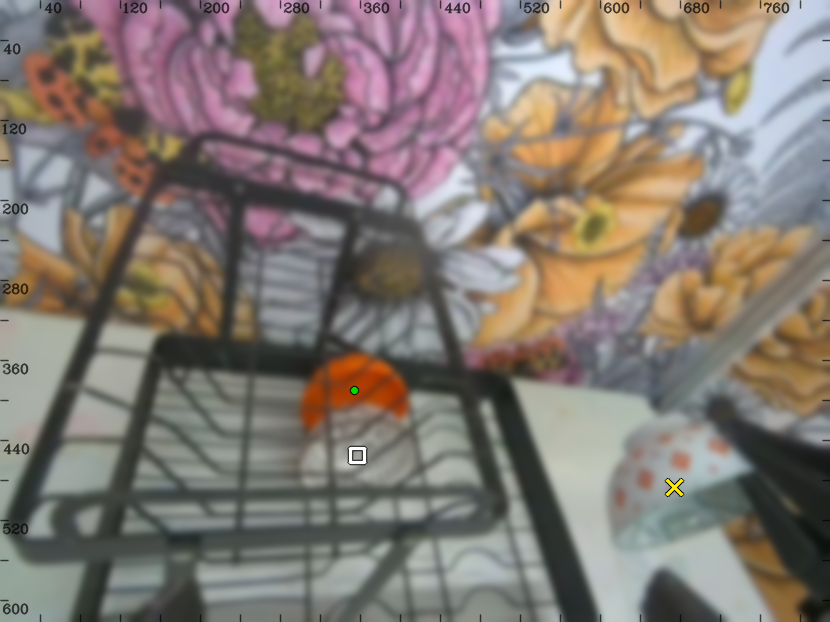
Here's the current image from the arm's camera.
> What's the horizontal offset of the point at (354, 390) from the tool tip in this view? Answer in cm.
6.9 centimeters to the left
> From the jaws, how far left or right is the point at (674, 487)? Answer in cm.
14.5 centimeters to the right
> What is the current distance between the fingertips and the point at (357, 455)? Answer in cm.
32.3 centimeters
